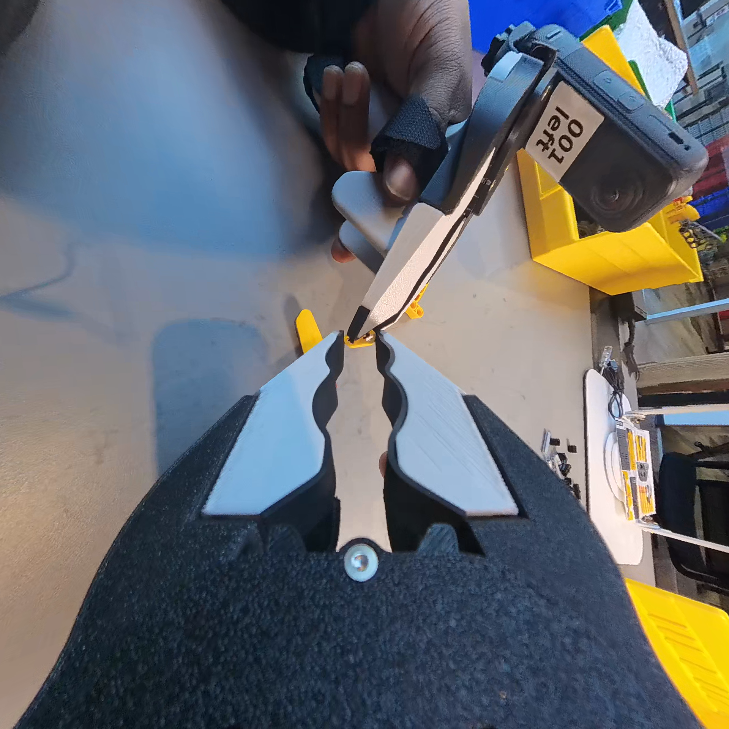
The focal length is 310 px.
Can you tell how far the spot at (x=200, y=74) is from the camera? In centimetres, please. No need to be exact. 16 cm
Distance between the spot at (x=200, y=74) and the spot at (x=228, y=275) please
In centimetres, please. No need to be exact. 11 cm
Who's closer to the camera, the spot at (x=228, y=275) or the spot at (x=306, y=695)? the spot at (x=306, y=695)
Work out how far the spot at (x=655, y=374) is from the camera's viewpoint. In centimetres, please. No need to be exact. 203 cm
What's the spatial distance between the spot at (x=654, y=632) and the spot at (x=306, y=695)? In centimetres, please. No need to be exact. 41 cm
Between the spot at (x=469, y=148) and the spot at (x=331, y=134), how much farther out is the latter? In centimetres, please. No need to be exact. 6 cm
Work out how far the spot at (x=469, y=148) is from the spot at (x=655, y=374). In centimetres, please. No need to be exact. 270 cm
